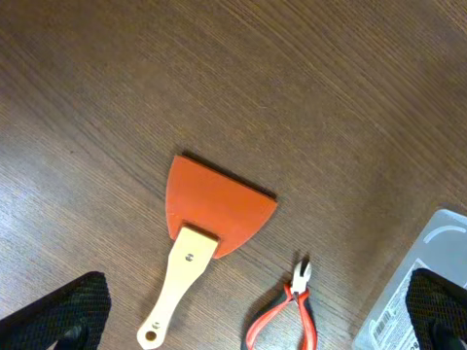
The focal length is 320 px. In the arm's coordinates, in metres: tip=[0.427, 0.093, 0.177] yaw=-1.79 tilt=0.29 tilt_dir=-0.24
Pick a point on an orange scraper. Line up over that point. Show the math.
Orange scraper: pixel (219, 210)
Going straight down, the gripper lands at: (258, 178)
Offset right in the picture ≈ -0.034 m
Offset up in the picture ≈ -0.027 m
Picture right, in the arm's axes = (cos(yaw), sin(yaw)) = (cos(-1.79), sin(-1.79)) = (-0.217, -0.976)
Picture up, in the arm's axes = (-sin(yaw), cos(yaw)) = (0.976, -0.217)
Move = offset right × picture right + offset up × picture up = -0.034 × (-0.217, -0.976) + (-0.027) × (0.976, -0.217) = (-0.019, 0.039) m
New position = tip + move = (0.427, 0.093) + (-0.019, 0.039) = (0.408, 0.132) m
Length of the move = √((-0.019)² + 0.039²) = 0.043 m
Lined up before the move (within 0.02 m)? 0.043 ≥ 0.02, so no
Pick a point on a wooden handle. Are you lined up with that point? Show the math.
Wooden handle: pixel (194, 248)
Going straight down, the gripper lands at: (258, 178)
Offset right in the picture ≈ -0.055 m
Offset up in the picture ≈ -0.059 m
Picture right, in the arm's axes = (cos(yaw), sin(yaw)) = (cos(-1.79), sin(-1.79)) = (-0.217, -0.976)
Picture up, in the arm's axes = (-sin(yaw), cos(yaw)) = (0.976, -0.217)
Move = offset right × picture right + offset up × picture up = -0.055 × (-0.217, -0.976) + (-0.059) × (0.976, -0.217) = (-0.046, 0.066) m
New position = tip + move = (0.427, 0.093) + (-0.046, 0.066) = (0.381, 0.159) m
Length of the move = √((-0.046)² + 0.066²) = 0.080 m
Lined up (within 0.02 m)? 0.080 ≥ 0.02, so no
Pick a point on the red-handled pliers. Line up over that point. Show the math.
Red-handled pliers: pixel (295, 293)
Going straight down, the gripper lands at: (258, 178)
Offset right in the picture ≈ 0.036 m
Offset up in the picture ≈ -0.108 m
Picture right, in the arm's axes = (cos(yaw), sin(yaw)) = (cos(-1.79), sin(-1.79)) = (-0.217, -0.976)
Picture up, in the arm's axes = (-sin(yaw), cos(yaw)) = (0.976, -0.217)
Move = offset right × picture right + offset up × picture up = 0.036 × (-0.217, -0.976) + (-0.108) × (0.976, -0.217) = (-0.113, -0.012) m
New position = tip + move = (0.427, 0.093) + (-0.113, -0.012) = (0.314, 0.081) m
Length of the move = √((-0.113)² + (-0.012)²) = 0.114 m
Lined up before the move (within 0.02 m)? 0.114 ≥ 0.02, so no
